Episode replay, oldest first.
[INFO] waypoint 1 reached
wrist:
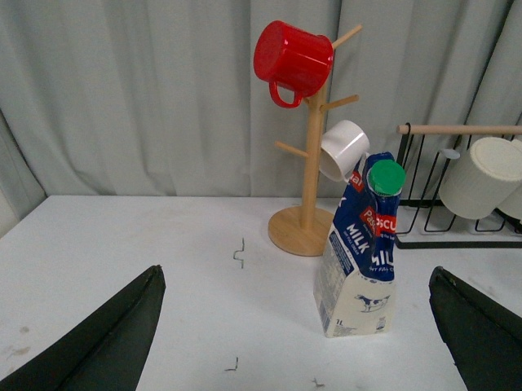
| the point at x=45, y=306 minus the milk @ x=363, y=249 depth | 9 centimetres |
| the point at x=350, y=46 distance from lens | 45 centimetres |
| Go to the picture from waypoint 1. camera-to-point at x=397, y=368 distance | 34 centimetres |
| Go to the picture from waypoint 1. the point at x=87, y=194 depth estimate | 65 centimetres |
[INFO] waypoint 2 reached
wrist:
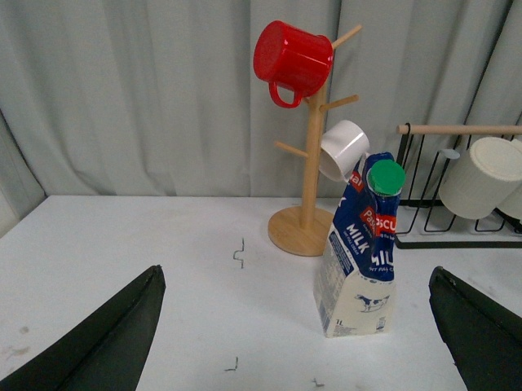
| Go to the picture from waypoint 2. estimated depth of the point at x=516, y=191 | 43 centimetres |
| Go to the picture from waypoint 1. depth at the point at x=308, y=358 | 35 centimetres |
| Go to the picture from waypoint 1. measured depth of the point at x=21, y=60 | 47 centimetres |
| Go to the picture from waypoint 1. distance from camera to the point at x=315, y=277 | 46 centimetres |
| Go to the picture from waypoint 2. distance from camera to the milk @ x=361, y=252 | 32 centimetres |
